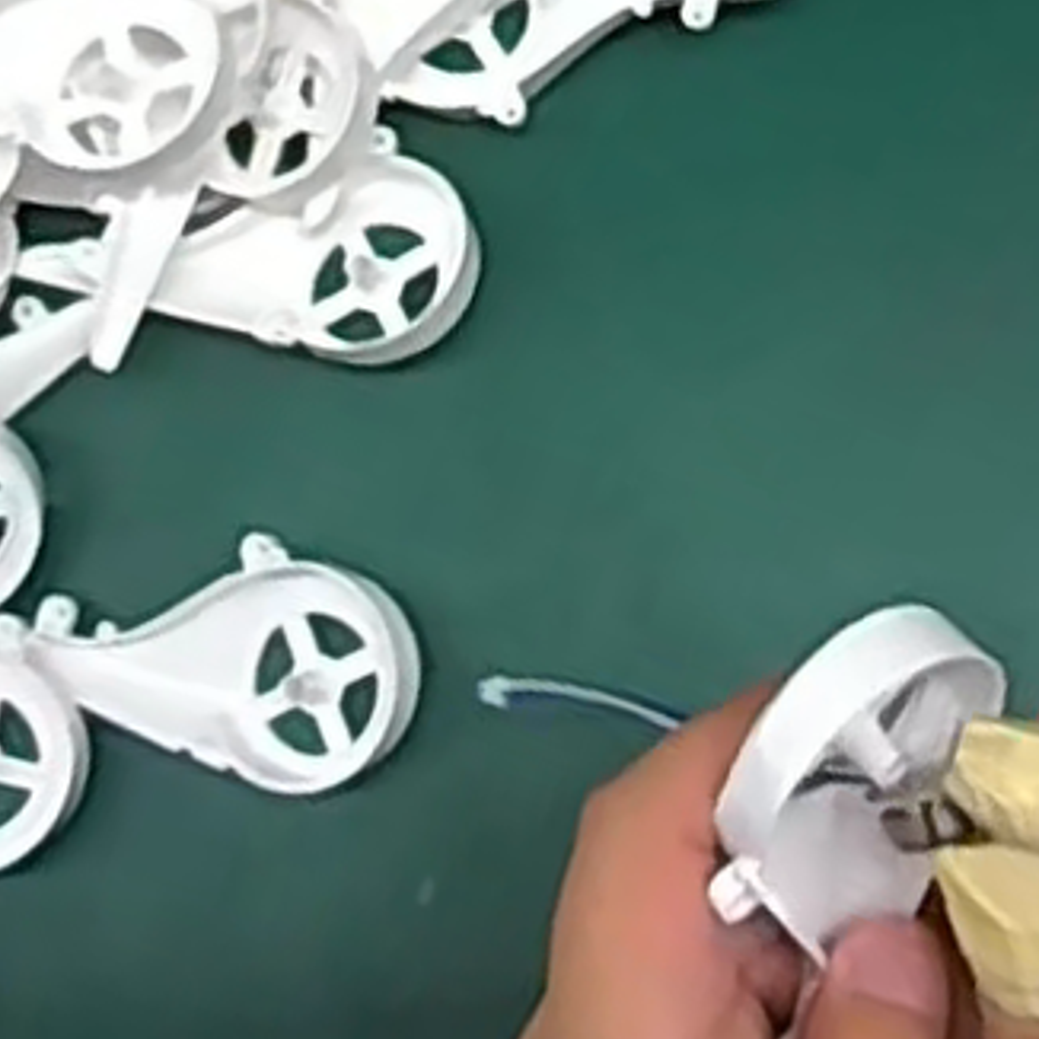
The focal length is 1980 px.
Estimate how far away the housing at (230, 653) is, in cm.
40.2
